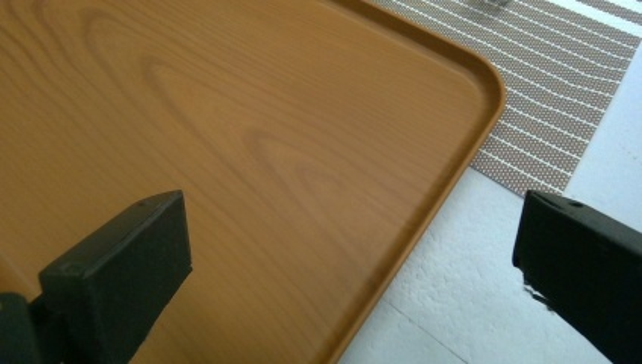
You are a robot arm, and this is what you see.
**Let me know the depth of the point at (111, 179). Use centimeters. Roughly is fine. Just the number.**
19

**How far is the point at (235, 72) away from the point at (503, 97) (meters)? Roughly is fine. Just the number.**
0.16

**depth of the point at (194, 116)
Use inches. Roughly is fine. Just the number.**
8

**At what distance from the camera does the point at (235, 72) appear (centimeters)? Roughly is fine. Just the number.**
22

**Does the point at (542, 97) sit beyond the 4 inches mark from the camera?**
Yes.

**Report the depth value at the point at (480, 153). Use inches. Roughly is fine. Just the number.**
7

